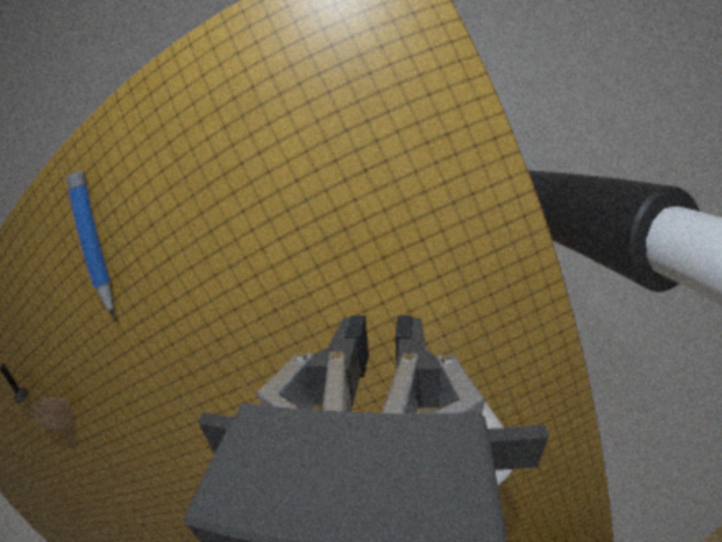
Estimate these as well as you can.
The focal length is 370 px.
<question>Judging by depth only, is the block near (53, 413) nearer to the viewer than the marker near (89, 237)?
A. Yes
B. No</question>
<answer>B</answer>
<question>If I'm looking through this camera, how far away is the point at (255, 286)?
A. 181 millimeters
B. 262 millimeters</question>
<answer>B</answer>
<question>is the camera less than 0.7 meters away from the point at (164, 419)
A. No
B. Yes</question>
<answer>B</answer>
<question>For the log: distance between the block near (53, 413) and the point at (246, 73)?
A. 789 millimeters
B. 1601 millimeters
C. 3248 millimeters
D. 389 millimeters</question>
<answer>D</answer>
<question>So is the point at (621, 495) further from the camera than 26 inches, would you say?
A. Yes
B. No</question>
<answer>A</answer>
